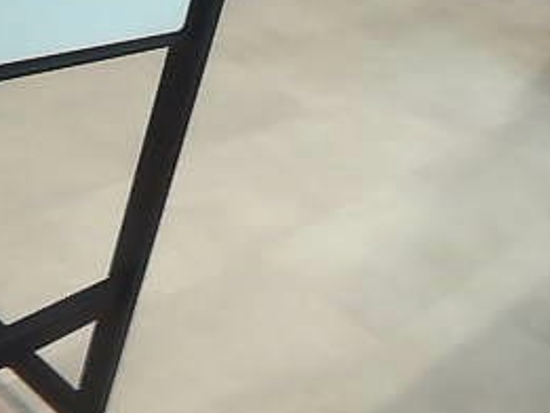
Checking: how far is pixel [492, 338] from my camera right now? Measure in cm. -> 186.7 cm
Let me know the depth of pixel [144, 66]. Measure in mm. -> 2413 mm
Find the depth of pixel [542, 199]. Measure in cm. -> 242.6 cm
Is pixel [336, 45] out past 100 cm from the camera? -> Yes
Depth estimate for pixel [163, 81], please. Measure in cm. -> 102.5 cm
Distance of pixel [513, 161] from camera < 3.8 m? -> Yes
